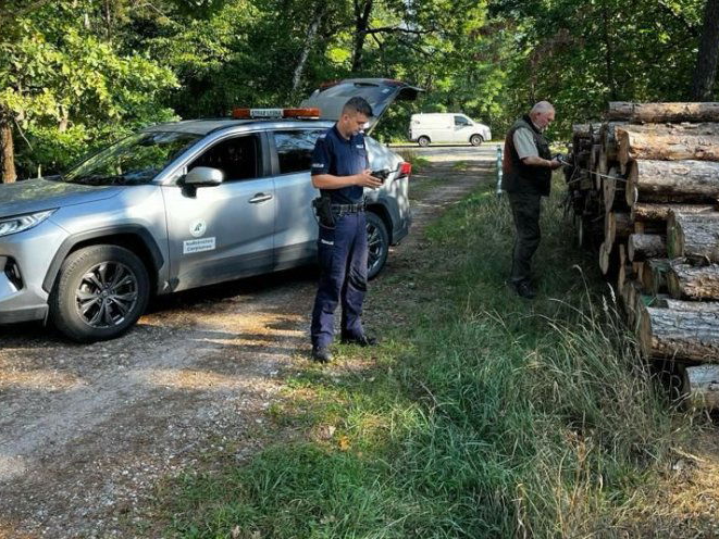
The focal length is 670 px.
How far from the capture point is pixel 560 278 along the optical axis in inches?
272

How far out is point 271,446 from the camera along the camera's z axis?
378cm

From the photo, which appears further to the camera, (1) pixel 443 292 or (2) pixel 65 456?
(1) pixel 443 292

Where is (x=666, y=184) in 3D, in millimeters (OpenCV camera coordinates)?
(2348, -654, 5053)

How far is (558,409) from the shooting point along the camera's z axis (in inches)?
155

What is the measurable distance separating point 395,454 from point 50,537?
5.54 ft

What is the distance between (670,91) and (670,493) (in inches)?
393

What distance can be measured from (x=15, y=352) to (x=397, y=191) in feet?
13.2

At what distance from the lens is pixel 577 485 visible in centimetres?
316

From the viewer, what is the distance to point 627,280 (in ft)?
17.4

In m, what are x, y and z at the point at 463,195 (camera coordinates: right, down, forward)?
(2.21, -1.58, 14.16)

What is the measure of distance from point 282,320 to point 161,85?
20.3ft

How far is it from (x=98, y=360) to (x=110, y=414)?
0.95 metres

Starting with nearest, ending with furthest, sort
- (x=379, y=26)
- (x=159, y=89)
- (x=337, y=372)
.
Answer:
(x=337, y=372)
(x=159, y=89)
(x=379, y=26)

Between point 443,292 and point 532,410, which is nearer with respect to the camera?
point 532,410

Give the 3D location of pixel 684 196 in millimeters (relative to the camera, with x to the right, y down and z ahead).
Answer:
(2552, -576, 5172)

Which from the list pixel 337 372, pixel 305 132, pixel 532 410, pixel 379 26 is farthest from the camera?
pixel 379 26

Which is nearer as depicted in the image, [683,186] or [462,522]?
[462,522]

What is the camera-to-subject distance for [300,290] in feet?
22.9

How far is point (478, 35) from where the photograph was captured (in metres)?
22.4

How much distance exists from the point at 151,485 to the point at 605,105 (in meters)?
10.8

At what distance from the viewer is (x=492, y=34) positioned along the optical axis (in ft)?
88.0

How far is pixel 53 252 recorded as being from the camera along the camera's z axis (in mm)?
5003
